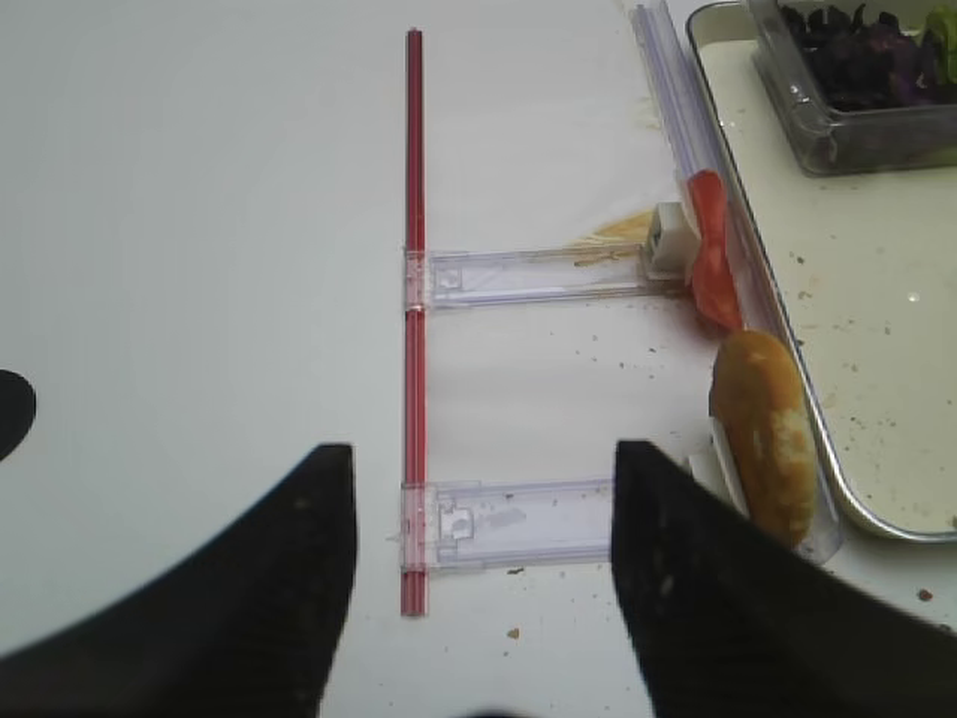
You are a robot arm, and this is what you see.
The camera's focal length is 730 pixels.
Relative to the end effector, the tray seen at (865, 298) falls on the right.
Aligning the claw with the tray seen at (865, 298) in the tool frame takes 8.1 inches to the right and 2.3 inches down.
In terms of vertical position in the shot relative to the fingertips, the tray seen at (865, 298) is further up.
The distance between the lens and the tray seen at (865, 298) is 15.3 inches.
